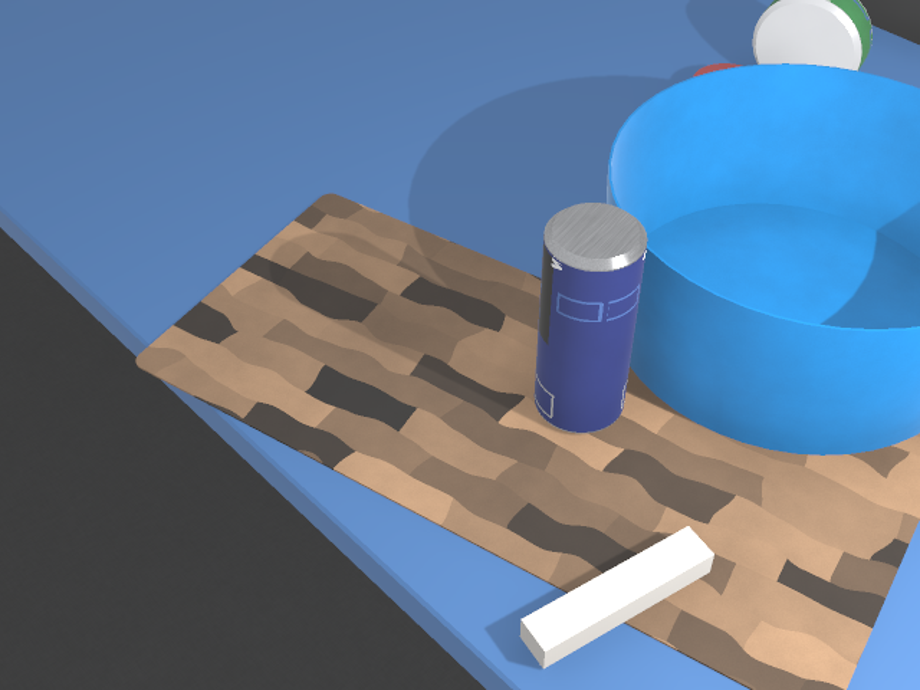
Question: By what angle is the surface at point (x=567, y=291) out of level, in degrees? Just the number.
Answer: 90

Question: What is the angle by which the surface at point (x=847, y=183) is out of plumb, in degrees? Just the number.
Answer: 7

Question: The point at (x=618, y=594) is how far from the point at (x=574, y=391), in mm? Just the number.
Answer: 119

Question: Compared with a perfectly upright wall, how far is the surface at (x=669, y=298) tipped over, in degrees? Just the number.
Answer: 3

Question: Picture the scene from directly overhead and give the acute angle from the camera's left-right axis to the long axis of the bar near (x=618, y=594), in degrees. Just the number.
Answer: 32

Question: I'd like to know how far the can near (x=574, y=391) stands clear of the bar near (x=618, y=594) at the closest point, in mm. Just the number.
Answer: 85

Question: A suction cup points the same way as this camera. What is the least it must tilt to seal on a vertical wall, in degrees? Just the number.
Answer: 46

